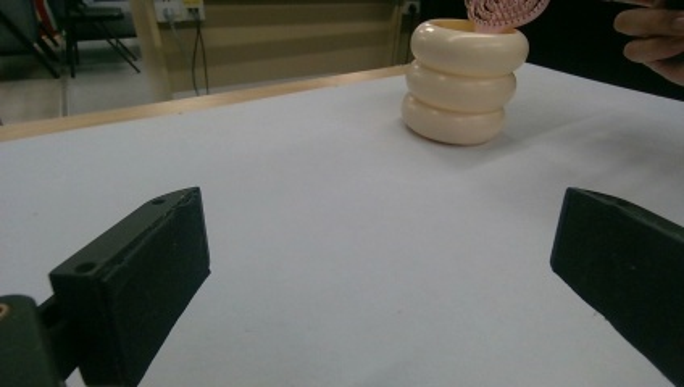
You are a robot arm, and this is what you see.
### Range to the cup at column 463, row 89? Round it.
Approx. 0.30 metres

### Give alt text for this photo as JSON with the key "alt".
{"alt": "An open black gripper over a white tabletop, with a glossy cream ringed container holding a pink item and a person's hand at the upper right."}

### Less than 0.47 metres from the camera: is that where the point at column 452, row 250 is? (Y/N)
Y

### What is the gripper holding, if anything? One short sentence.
The gripper is open and isn't holding anything.

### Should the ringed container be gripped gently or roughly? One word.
Gently

### what is distance of the point at column 87, row 28 to the camera
Round it.
Approx. 2.61 metres

### Tell me the distance from the viewpoint to the point at column 397, row 21. Round it.
Approx. 1.74 metres

